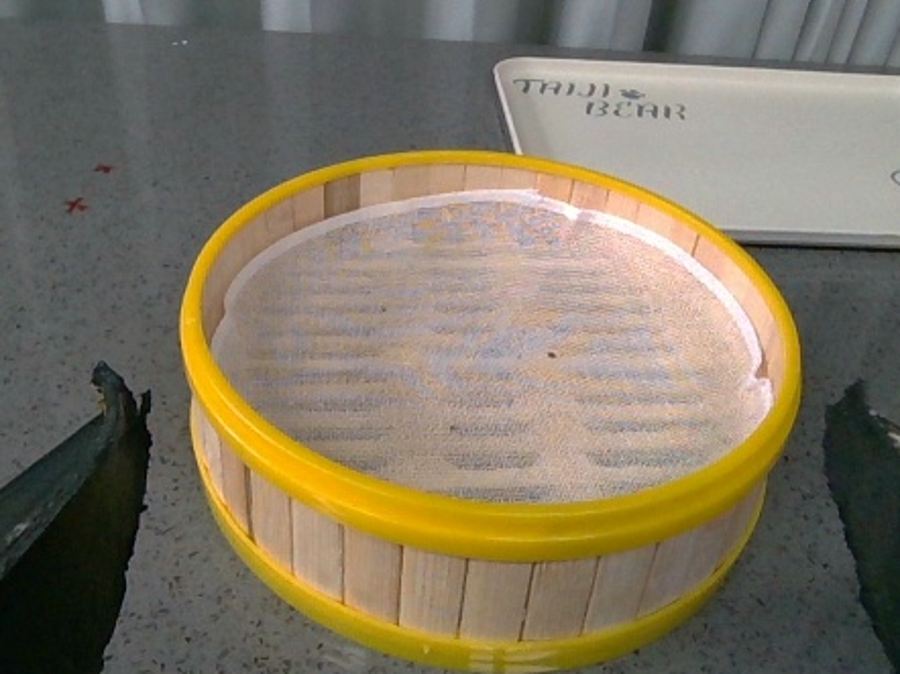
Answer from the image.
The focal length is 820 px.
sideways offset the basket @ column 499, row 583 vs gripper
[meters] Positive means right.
0.016
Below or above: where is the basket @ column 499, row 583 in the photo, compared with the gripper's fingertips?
below
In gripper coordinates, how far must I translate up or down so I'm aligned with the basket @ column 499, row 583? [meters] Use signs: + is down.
0.113
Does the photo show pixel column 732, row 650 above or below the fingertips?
below
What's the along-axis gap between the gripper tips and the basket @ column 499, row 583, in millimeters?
66
